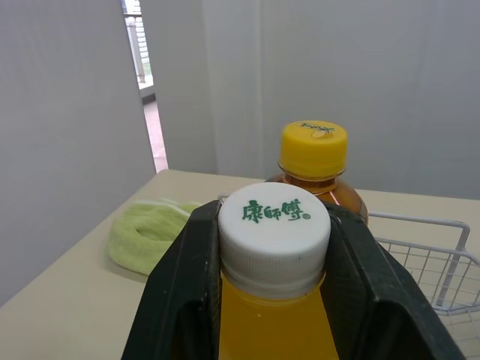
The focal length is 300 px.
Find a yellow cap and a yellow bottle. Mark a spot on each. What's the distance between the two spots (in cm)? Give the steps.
Yellow cap: pixel (313, 145), depth ≈ 9.6 cm
Yellow bottle: pixel (274, 225), depth ≈ 7.8 cm
Difference across the image ≈ 2.7 cm
Depth difference = 9.6 - 7.8 = 1.8 cm
Straight-line distance = √(difference across the image² + depth difference²) = √(2.7² + 1.8²) = 3.2 cm
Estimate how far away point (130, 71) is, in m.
0.797
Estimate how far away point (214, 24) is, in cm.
78.5
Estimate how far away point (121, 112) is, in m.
0.793
